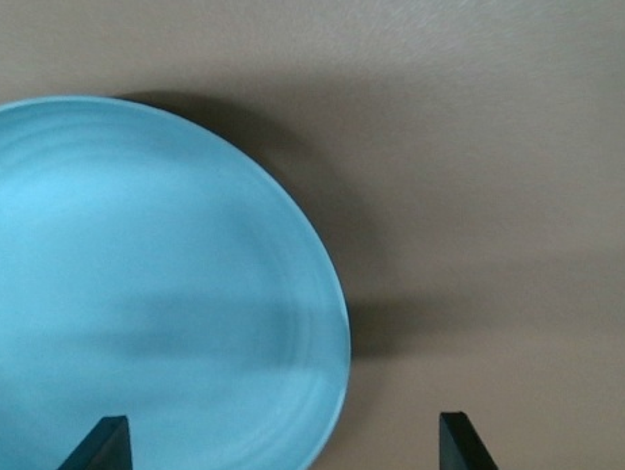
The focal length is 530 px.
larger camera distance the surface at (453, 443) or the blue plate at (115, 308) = The blue plate at (115, 308)
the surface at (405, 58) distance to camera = 20.0 centimetres
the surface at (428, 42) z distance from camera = 19.8 centimetres
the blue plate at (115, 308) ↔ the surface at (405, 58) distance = 16.3 centimetres
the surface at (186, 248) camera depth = 22.6 centimetres
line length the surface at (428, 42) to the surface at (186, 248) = 12.9 centimetres
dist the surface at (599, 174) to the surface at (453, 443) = 13.7 centimetres
